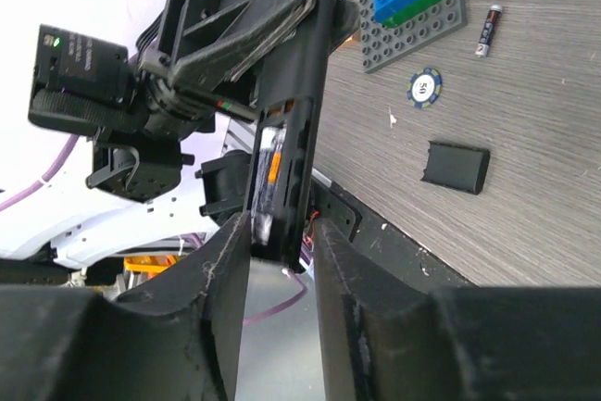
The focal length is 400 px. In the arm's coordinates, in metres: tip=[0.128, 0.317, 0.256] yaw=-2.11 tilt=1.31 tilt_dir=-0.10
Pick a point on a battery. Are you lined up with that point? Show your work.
Battery: at (495, 11)
Where the gripper would land, going straight down: (582, 239)
Error right in the image: about -0.036 m
Error up in the image: about 0.191 m
Image right, in the arm's axes = (cos(yaw), sin(yaw)) = (cos(-2.11), sin(-2.11)) = (-0.513, -0.858)
Image up, in the arm's axes = (-sin(yaw), cos(yaw)) = (0.858, -0.513)
Move = error right * image right + error up * image up = -0.036 * (-0.513, -0.858) + 0.191 * (0.858, -0.513) = (0.182, -0.067) m
New position = tip + move = (0.128, 0.317) + (0.182, -0.067) = (0.310, 0.250) m
Length of the move = sqrt(0.182^2 + (-0.067)^2) = 0.194 m
Lined up (within 0.02 m)? 0.194 >= 0.02, so no
